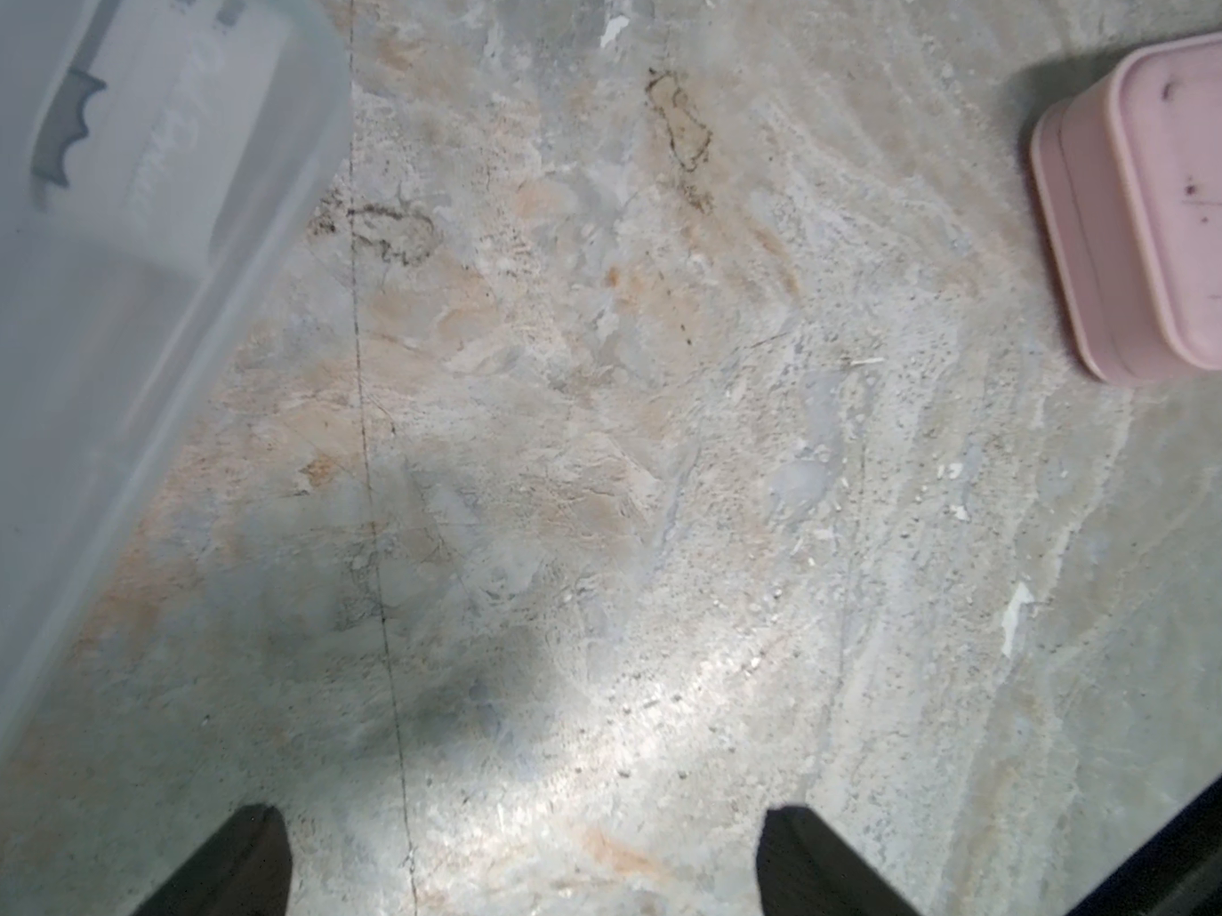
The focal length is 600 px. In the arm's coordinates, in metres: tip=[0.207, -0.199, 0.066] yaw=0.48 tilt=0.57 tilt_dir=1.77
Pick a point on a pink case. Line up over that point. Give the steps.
Pink case: at (1213, 164)
Going straight down, the gripper lands at: (484, 714)
Error right in the picture ≈ 0.203 m
Error up in the picture ≈ 0.142 m
Picture right, in the arm's axes = (cos(yaw), sin(yaw)) = (cos(0.48), sin(0.48)) = (0.887, 0.462)
Picture up, in the arm's axes = (-sin(yaw), cos(yaw)) = (-0.462, 0.887)
Move = error right · picture right + error up · picture up = 0.203 · (0.887, 0.462) + 0.142 · (-0.462, 0.887) = (0.114, 0.220) m
Target = tip + move = (0.207, -0.199) + (0.114, 0.220) = (0.321, 0.021) m
Distance to move = √(0.114² + 0.220²) = 0.248 m
Lined up to begin with (within 0.02 m)? 0.248 ≥ 0.02, so no
